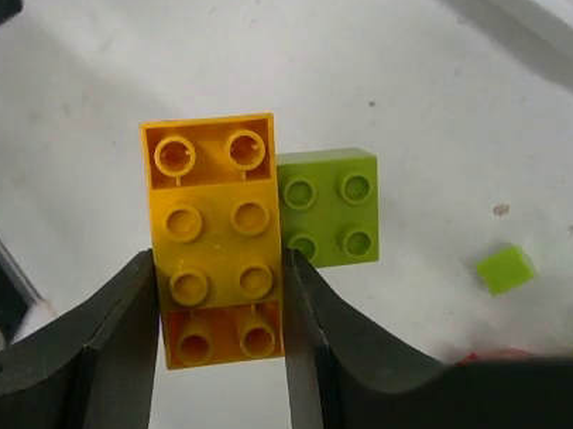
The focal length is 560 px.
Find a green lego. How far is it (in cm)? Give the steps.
Location: (508, 267)
Edge pixels: (484, 280), (528, 258)
Size in the image = √((528 - 484)² + (280 - 258)²) = 49 px
Real size ≈ 1.7 cm
Depth = focal length · real size / size in the image = 560 · 1.7 / 49 = 19.4 cm
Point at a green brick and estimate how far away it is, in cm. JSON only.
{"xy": [326, 186], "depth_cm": 15.2}
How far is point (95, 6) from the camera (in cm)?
36.0
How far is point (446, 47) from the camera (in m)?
0.230
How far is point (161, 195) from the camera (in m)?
0.132
